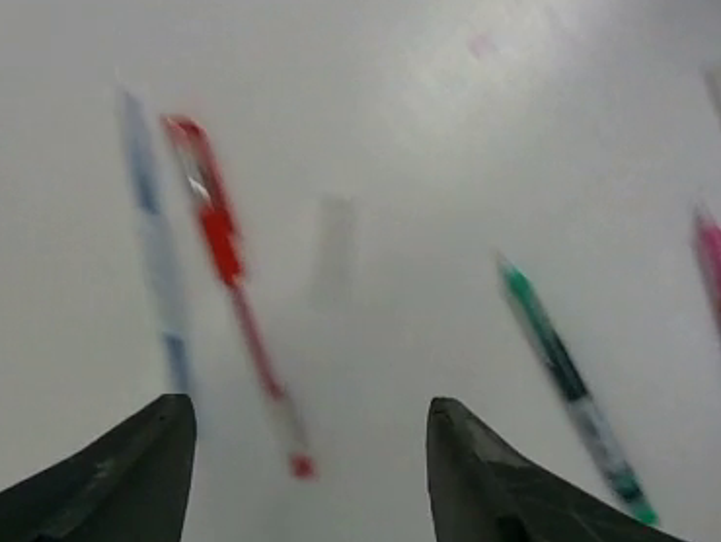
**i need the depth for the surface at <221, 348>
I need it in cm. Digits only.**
30.2

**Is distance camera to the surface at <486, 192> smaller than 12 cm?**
No.

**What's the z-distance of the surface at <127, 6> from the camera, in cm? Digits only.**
29.1

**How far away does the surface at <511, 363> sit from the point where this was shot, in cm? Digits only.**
29.5

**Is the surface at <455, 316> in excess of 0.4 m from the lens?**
No.

